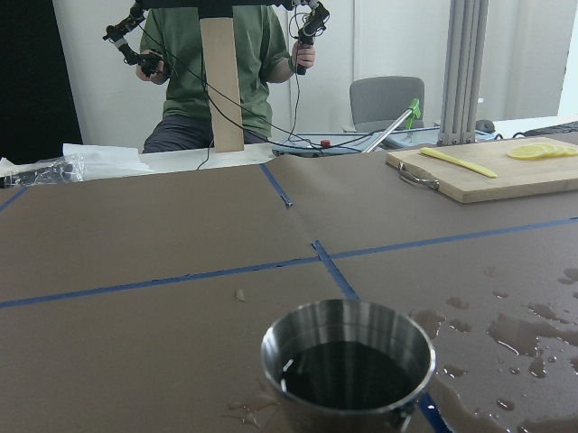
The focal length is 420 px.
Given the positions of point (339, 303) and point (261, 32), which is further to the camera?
point (261, 32)

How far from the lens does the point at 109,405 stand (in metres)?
0.254

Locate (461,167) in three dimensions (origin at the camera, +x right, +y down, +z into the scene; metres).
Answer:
(0.258, -0.077, 0.629)

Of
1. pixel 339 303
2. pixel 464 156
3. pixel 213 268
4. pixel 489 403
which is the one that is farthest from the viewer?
pixel 464 156

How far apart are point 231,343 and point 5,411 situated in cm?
14.2

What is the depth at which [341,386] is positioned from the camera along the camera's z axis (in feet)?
0.442

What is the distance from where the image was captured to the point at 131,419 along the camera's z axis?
9.59 inches

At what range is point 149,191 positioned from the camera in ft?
2.141

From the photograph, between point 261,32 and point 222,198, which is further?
point 261,32

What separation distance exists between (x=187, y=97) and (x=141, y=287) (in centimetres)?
136.4

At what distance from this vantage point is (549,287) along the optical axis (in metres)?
0.350

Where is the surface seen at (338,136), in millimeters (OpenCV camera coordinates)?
(156, -264, 1344)

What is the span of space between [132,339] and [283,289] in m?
0.128

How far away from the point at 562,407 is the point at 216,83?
1223 mm

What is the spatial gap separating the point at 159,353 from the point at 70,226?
0.309 m

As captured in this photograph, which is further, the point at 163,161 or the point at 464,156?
the point at 163,161

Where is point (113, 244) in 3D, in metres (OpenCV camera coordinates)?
(-0.197, 0.029, 0.471)

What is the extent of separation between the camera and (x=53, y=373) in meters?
0.282

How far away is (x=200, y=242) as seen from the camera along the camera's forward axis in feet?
1.536

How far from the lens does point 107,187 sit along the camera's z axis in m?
0.685

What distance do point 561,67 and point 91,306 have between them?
105.99 inches

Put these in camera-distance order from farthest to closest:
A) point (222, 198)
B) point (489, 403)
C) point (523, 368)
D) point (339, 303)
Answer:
point (222, 198)
point (523, 368)
point (489, 403)
point (339, 303)

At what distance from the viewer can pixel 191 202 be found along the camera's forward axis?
593mm
